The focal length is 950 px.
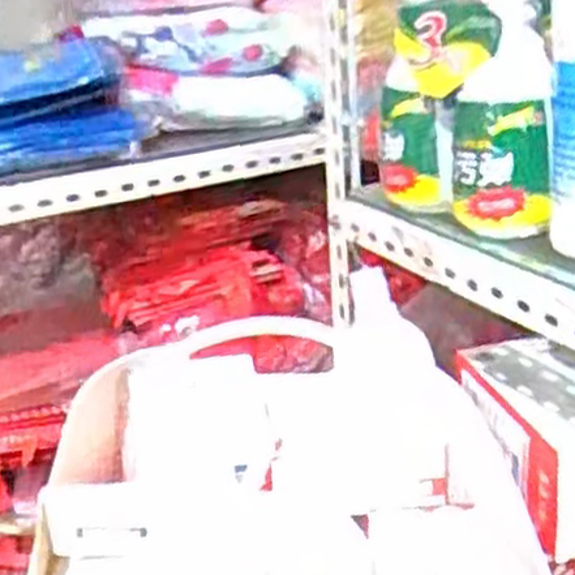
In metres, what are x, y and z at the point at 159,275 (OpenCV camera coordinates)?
(-0.135, -0.012, 1.019)

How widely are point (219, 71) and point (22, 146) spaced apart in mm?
251

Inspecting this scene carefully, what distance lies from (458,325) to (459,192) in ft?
0.718

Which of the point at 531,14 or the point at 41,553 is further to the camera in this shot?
the point at 531,14

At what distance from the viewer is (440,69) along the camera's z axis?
61.5 centimetres

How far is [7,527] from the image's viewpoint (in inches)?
35.19

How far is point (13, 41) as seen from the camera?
1125mm

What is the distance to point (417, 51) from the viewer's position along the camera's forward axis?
63.3 centimetres

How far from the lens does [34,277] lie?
1183 millimetres

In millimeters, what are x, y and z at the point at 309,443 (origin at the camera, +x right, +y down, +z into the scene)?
(15, 107, 649)

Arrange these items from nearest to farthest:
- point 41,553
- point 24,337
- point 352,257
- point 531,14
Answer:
point 41,553 < point 531,14 < point 352,257 < point 24,337

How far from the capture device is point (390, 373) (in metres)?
0.682

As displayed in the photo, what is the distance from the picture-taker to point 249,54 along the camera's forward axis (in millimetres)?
1042

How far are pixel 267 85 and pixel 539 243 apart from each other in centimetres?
53.2

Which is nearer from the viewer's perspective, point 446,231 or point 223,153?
point 446,231

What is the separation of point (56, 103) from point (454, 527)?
0.518 metres

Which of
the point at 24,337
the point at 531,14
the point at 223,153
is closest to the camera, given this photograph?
the point at 531,14

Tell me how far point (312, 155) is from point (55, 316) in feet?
1.134

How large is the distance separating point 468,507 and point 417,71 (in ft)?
0.940

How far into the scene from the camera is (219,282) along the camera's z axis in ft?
3.345

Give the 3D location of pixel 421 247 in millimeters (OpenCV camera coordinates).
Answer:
(91, -27, 644)

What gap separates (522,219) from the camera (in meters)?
0.596
